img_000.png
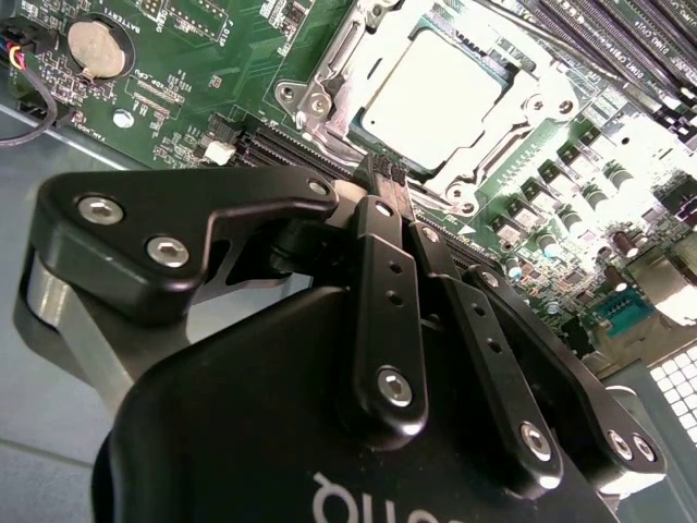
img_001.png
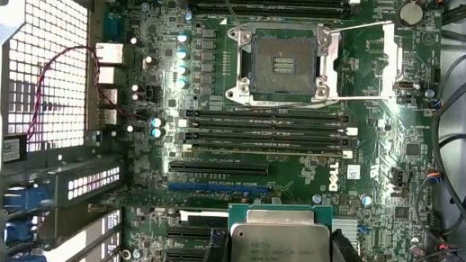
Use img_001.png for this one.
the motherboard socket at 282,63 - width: 8.8 cm
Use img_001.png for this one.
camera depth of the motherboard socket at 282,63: 32.4 cm
